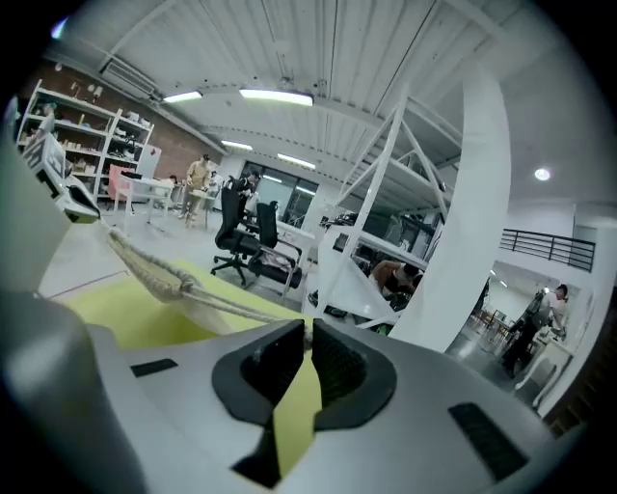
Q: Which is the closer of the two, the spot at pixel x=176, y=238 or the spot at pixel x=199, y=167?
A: The spot at pixel x=176, y=238
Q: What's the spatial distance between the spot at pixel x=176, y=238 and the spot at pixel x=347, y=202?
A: ~9 feet
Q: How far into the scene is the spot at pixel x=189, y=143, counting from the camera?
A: ~11 feet
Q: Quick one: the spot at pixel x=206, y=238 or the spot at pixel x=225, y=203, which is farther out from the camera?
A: The spot at pixel x=206, y=238
